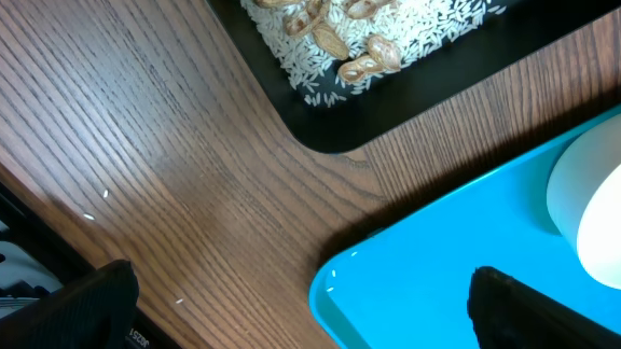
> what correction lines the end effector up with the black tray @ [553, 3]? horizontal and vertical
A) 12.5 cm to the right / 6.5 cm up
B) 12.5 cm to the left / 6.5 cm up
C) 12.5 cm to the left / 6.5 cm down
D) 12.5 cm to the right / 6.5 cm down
A
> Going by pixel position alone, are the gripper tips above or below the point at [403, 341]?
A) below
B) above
B
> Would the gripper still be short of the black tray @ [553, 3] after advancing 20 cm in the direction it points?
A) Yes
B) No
B
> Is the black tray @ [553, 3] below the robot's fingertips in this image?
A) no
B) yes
A
